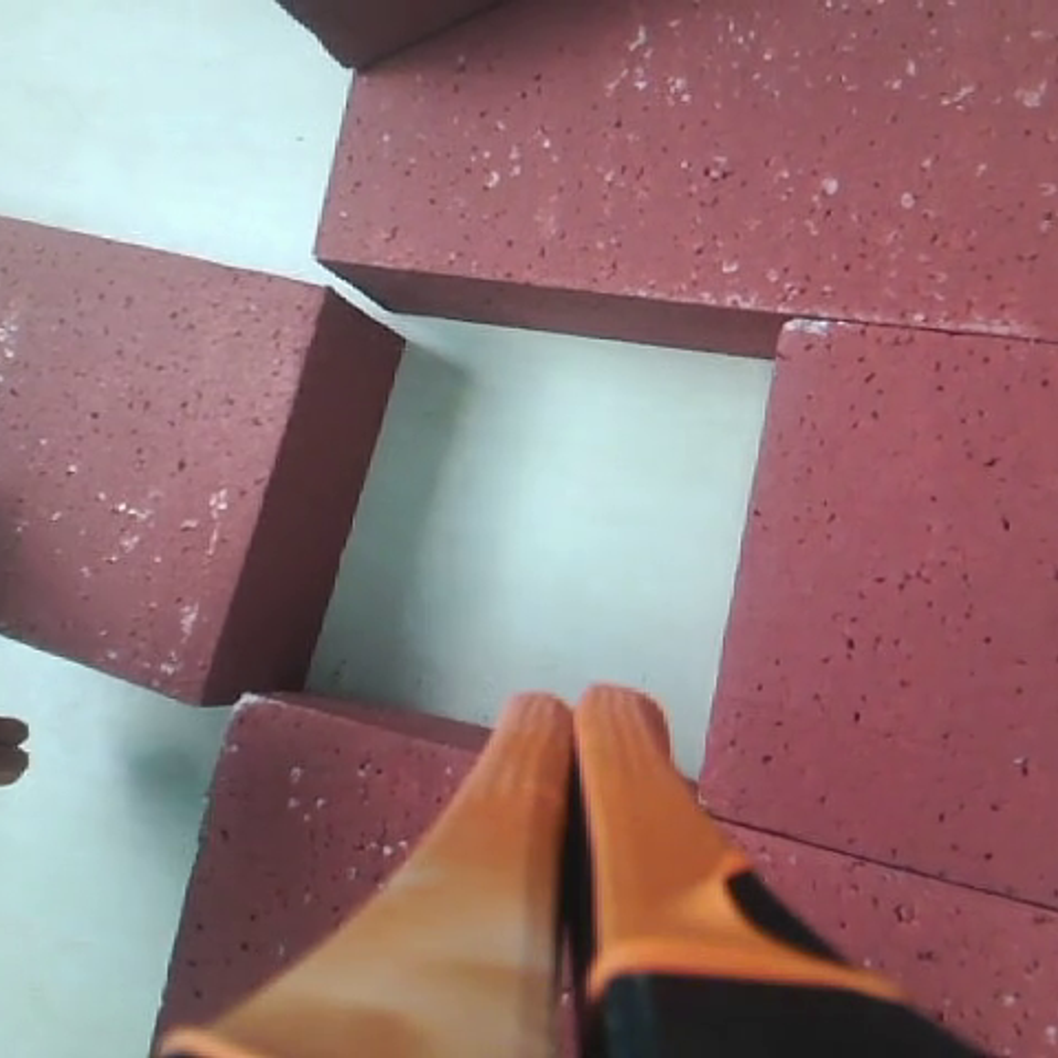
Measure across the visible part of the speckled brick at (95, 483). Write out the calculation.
Real span ≈ 11.7 cm
Opposite edges: (59, 651), (145, 253)
Span in pixels = √((145 - 59)² + (651 - 253)²) = 407 px
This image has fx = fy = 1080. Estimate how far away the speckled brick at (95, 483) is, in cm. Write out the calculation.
Depth = focal length · real span / span in pixels = 1080 · 11.7 / 407 = 31.0 cm
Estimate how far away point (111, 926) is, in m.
0.347
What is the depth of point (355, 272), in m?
0.307
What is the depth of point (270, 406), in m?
0.300
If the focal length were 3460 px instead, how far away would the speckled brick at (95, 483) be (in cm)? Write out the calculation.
Depth = focal length · real span / span in pixels = 3460 · 11.7 / 407 = 99.5 cm
